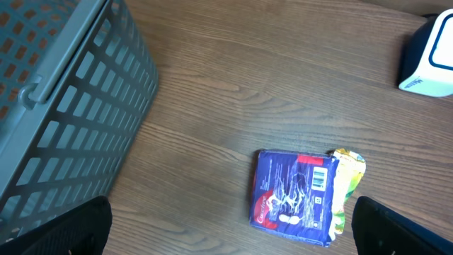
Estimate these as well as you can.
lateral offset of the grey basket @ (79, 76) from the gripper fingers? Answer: 5.6 in to the left
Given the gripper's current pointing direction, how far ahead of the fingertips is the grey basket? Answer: ~5.8 in
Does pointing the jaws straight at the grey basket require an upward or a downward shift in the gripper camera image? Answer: up
